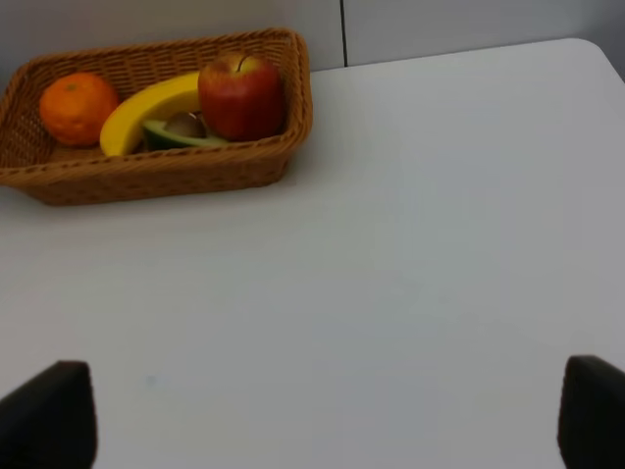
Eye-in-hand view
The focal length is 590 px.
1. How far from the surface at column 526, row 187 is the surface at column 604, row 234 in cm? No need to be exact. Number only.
7
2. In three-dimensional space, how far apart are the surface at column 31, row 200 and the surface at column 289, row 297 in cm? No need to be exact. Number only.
28
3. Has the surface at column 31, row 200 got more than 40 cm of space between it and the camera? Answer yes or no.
Yes.
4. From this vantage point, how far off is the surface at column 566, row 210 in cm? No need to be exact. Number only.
49
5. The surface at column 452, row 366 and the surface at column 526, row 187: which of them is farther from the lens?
surface at column 526, row 187
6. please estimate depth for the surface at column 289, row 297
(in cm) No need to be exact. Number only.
46
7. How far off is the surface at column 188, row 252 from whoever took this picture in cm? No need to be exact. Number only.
50
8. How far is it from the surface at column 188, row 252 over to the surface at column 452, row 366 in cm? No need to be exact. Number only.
23
